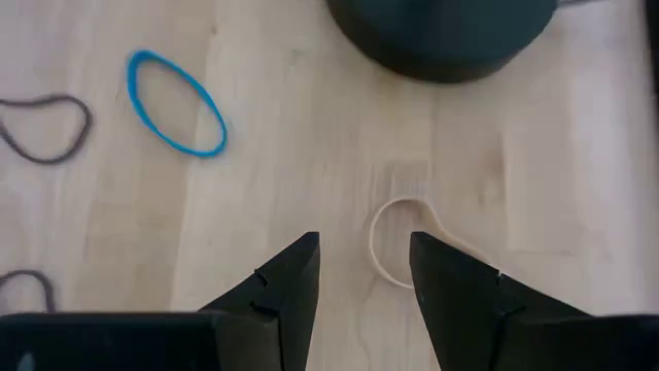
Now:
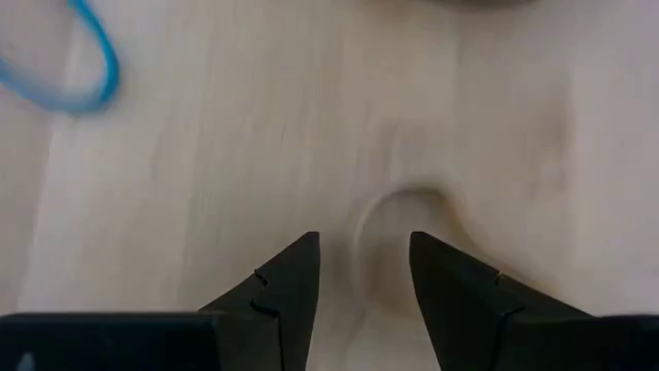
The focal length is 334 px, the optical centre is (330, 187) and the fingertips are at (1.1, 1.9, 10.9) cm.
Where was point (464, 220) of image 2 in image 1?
[440, 222]
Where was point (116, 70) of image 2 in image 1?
[225, 134]
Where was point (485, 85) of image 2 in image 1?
[450, 135]
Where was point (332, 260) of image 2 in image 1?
[355, 249]
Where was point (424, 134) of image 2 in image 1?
[411, 167]
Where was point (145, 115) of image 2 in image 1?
[243, 161]
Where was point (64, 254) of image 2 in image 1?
[196, 251]
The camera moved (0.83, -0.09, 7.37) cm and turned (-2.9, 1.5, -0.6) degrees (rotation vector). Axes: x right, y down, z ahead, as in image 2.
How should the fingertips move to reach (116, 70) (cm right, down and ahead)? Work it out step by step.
Match in image 1: (225, 134)
Lens distortion: small
Without the rotation = (225, 134) rotated by (2.9, -1.5, 0.6) degrees = (215, 115)
Parallax in x = 215 - 116 = 99 px
Pixels from centre = 215 - 330 = -115 px
Depth = (focal length * move right - pixels from centre * move ahead) / parallax = (334 * 0.83 - (-115) * 7.37) / 99 = (277.22 - (-847.55)) / 99 = 1124.77 / 99 = 11.4 cm
Right of the camera = (x - centre x) * depth / focal length = (116 - 330) * 11.4 / 334 = -7.3 cm
Down from the camera = (y - centre y) * depth / focal length = (70 - 187) * 11.4 / 334 = -4.0 cm
Offset = (right, down, depth) - fingertips = (-7.3, -4.0, 11.4) - (1.1, 1.9, 10.9) = (-8.4, -5.9, 0.5) cm
Between the fingers? no
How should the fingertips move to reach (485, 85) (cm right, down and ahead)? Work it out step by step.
Match in image 1: (450, 135)
Lens distortion: small
Without the rotation = (450, 135) rotated by (2.9, -1.5, 0.6) degrees = (442, 119)
Parallax in x = 442 - 485 = -43 px
Pixels from centre = 442 - 330 = 112 px
Depth = (focal length * move right - pixels from centre * move ahead) / parallax = (334 * 0.83 - 112 * 7.37) / (-43) = (277.22 - 825.44) / (-43) = -548.22 / (-43) = 12.7 cm
Right of the camera = (x - centre x) * depth / focal length = (485 - 330) * 12.7 / 334 = 5.9 cm
Down from the camera = (y - centre y) * depth / focal length = (85 - 187) * 12.7 / 334 = -3.9 cm
Offset = (right, down, depth) - fingertips = (5.9, -3.9, 12.7) - (1.1, 1.9, 10.9) = (4.8, -5.8, 1.8) cm
Between the fingers? no
